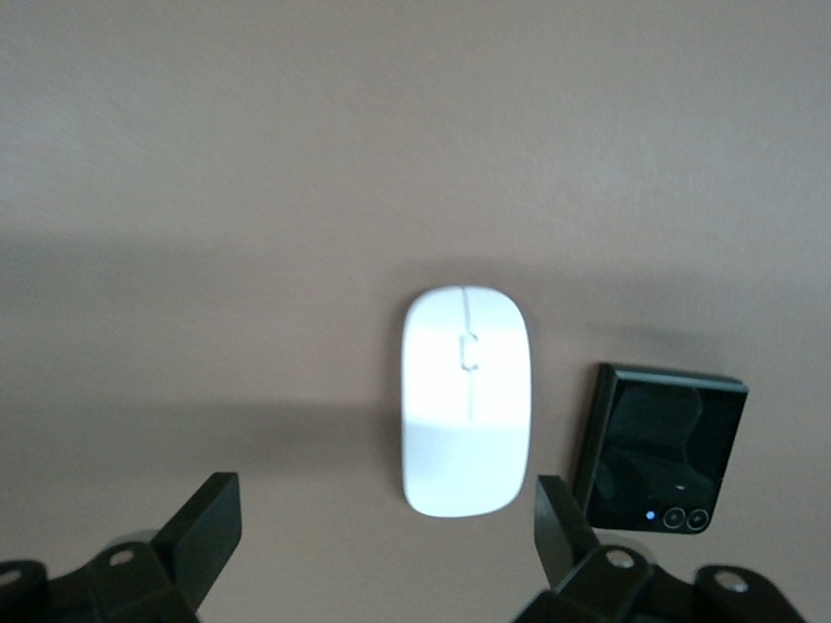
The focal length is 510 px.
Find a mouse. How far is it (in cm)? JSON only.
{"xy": [466, 399], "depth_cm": 21.6}
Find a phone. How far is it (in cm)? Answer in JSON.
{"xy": [660, 448], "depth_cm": 24.5}
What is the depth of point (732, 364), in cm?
25.7
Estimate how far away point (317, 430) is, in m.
0.238
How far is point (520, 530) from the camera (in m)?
0.260
